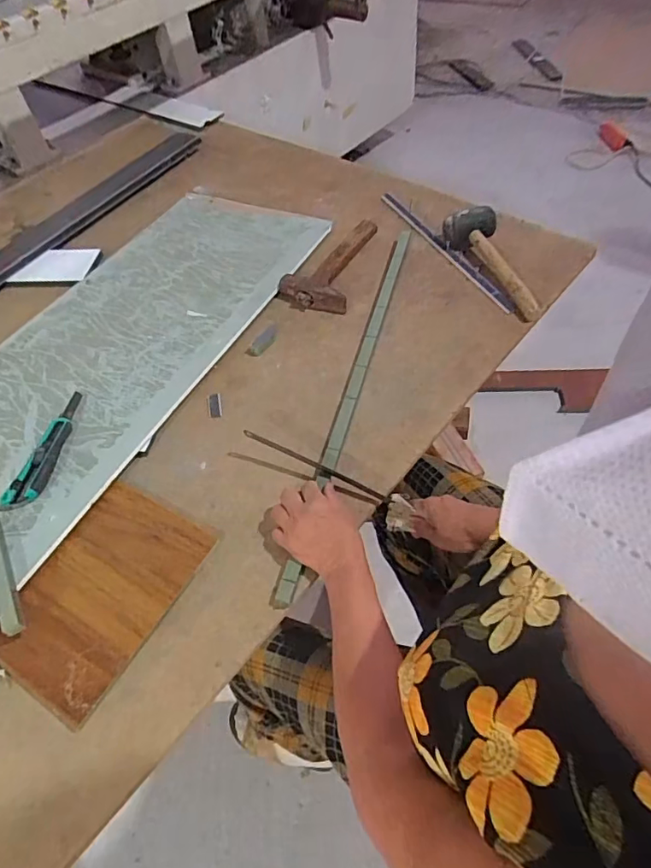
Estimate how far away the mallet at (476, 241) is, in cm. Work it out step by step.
Opposite edges: (446, 218), (540, 314)
True size: about 22.4 cm
Apparent size = sqrt((540 - 446)^2 + (314 - 218)^2) = 134 px
Focal length: about 510 px
Depth = focal length * true size / apparent size = 510 * 22.4 / 134 = 85.3 cm
